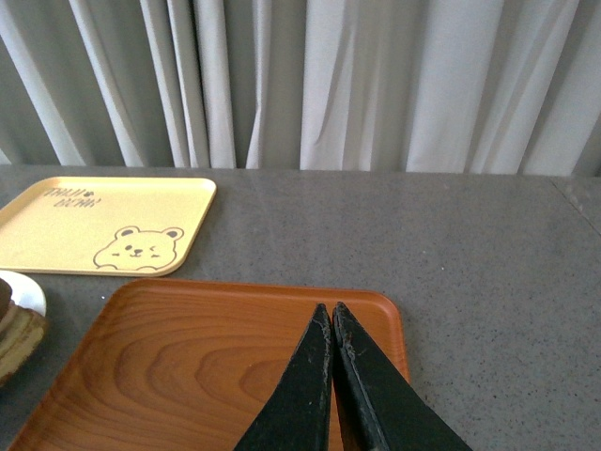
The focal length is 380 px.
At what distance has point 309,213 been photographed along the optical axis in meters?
0.552

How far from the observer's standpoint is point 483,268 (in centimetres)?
45.2

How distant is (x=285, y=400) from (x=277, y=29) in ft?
1.860

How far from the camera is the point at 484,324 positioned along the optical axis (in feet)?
1.260

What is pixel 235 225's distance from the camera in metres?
0.531

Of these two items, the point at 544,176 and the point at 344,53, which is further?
the point at 544,176

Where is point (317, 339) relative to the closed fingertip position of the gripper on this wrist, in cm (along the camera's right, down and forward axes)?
(-0.4, 0.2, -1.8)

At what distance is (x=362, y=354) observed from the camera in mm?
77

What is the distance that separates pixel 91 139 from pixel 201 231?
1.140 feet

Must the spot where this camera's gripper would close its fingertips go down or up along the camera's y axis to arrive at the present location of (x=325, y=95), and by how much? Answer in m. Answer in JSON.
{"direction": "up", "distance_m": 0.223}

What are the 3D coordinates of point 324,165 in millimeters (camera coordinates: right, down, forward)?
(40, -110, 644)

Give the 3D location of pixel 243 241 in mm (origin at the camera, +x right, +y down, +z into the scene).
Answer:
(-76, 16, 499)

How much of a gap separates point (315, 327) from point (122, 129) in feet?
2.178

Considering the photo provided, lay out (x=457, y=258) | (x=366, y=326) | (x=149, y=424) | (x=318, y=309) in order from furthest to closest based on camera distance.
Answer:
(x=457, y=258), (x=366, y=326), (x=149, y=424), (x=318, y=309)

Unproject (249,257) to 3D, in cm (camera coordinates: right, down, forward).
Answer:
(-6.5, 3.5, 47.4)

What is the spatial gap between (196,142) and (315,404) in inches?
24.83

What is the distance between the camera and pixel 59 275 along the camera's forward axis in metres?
0.454

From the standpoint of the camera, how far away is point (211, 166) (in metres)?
0.679

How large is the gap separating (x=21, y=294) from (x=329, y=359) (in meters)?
0.430

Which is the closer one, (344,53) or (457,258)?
(457,258)

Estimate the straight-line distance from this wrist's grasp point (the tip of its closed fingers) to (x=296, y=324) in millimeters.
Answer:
292

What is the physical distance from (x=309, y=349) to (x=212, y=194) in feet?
1.723

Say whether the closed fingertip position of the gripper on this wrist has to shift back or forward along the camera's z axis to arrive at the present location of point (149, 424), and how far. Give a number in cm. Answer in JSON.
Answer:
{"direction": "forward", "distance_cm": 20.3}

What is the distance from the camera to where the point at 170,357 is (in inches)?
13.91

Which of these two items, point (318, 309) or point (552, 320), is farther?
point (552, 320)

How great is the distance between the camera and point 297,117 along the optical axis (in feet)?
2.035

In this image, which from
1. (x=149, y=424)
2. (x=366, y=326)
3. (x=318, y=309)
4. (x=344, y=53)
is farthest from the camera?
(x=344, y=53)
